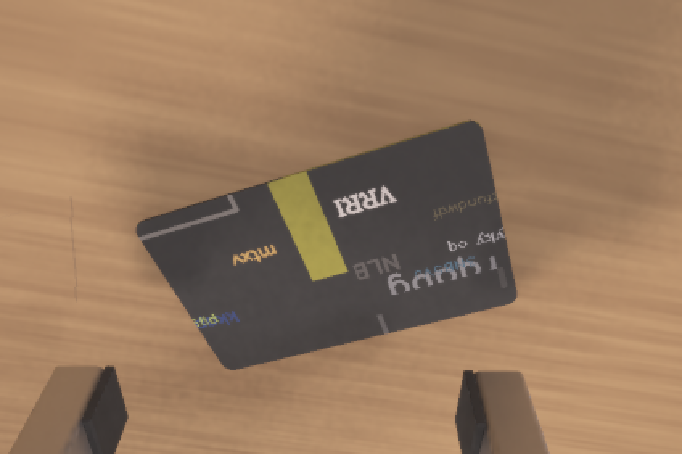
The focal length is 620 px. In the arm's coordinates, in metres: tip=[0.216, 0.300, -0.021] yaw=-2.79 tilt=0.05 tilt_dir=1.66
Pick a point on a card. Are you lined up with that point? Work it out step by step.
Card: pixel (340, 250)
Going straight down, the gripper lands at: (301, 297)
Gap right in the picture ≈ 0.010 m
Gap up in the picture ≈ 0.016 m
Picture right, in the arm's axes = (cos(yaw), sin(yaw)) = (cos(-2.79), sin(-2.79)) = (-0.939, -0.344)
Picture up, in the arm's axes = (-sin(yaw), cos(yaw)) = (0.344, -0.939)
Move = gap right × picture right + gap up × picture up = 0.010 × (-0.939, -0.344) + 0.016 × (0.344, -0.939) = (-0.004, -0.018) m
New position = tip + move = (0.216, 0.300) + (-0.004, -0.018) = (0.212, 0.282) m
Distance to move = √((-0.004)² + (-0.018)²) = 0.018 m
Lined up (within 0.02 m)? 0.018 < 0.02, so yes
